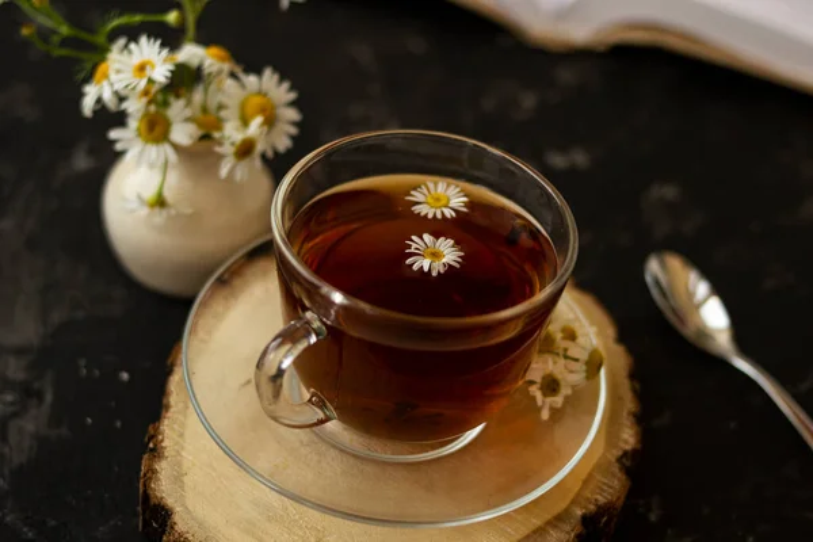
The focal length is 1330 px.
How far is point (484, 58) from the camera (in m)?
0.70
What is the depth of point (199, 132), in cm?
46.2
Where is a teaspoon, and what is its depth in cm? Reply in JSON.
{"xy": [712, 325], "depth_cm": 52.1}
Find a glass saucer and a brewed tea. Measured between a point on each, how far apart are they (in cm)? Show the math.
Glass saucer: at (350, 476), depth ≈ 41.4 cm
Brewed tea: at (420, 281), depth ≈ 40.6 cm
Offset across the image ≈ 6.5 cm
Depth offset = 41.4 - 40.6 = 0.8 cm
Distance = √(offset across the image² + depth offset²) = √(6.5² + 0.8²) = 6.5 cm
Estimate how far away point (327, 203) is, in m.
0.43
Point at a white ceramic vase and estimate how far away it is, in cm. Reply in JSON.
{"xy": [190, 220], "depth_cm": 48.8}
